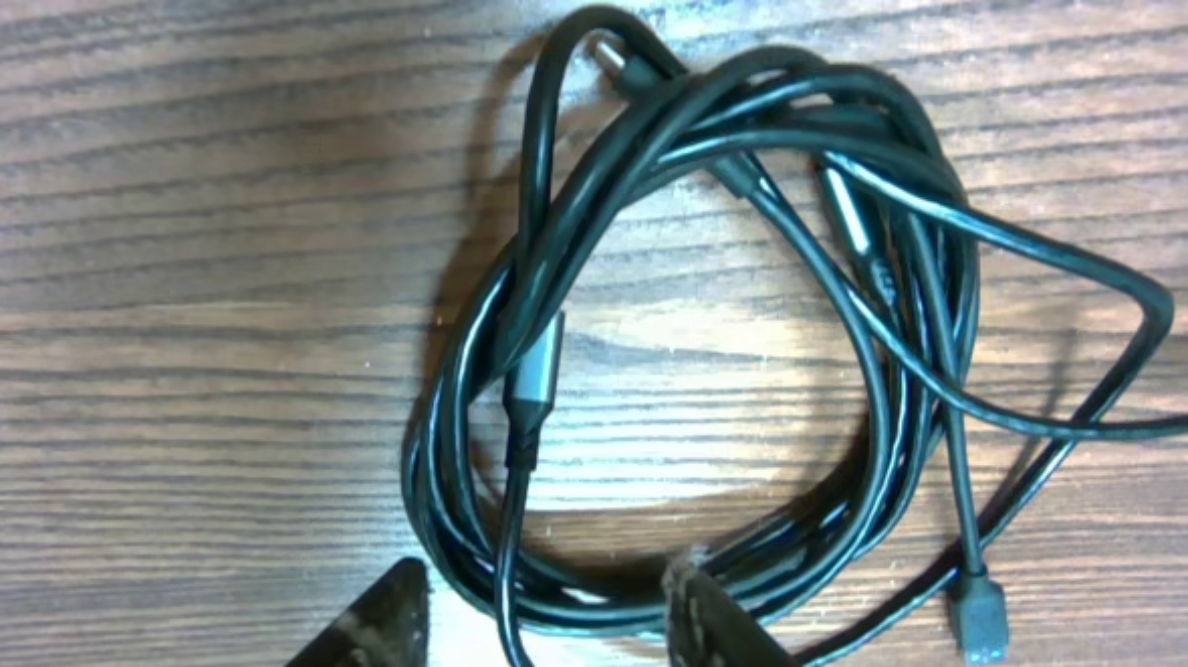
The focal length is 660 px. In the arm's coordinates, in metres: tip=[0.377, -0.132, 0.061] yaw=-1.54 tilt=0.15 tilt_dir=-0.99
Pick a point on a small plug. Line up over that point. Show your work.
Small plug: pixel (981, 621)
Spot straight below the gripper: (523, 421)
Offset right in the image ≈ 0.139 m
Offset up in the image ≈ -0.077 m
Image right, in the arm's axes = (cos(yaw), sin(yaw)) = (cos(-1.54), sin(-1.54)) = (0.031, -1.000)
Image up, in the arm's axes = (-sin(yaw), cos(yaw)) = (1.000, 0.031)
Move = offset right * image right + offset up * image up = 0.139 * (0.031, -1.000) + (-0.077) * (1.000, 0.031) = (-0.073, -0.141) m
Target = tip + move = (0.377, -0.132) + (-0.073, -0.141) = (0.304, -0.273) m
Distance to move = sqrt((-0.073)^2 + (-0.141)^2) = 0.159 m
Lined up before the move (within 0.02 m)? 0.159 >= 0.02, so no
